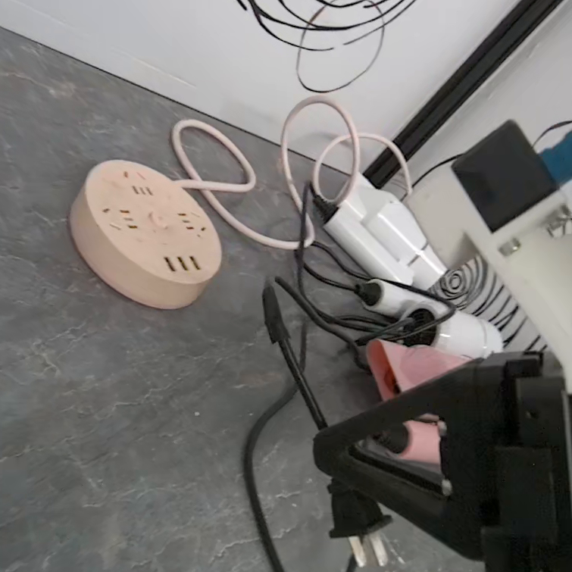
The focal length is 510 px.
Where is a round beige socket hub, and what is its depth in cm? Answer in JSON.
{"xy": [145, 236], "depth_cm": 34.9}
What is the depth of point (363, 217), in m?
0.617
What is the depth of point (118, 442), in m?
0.287
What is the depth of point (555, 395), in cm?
15.3
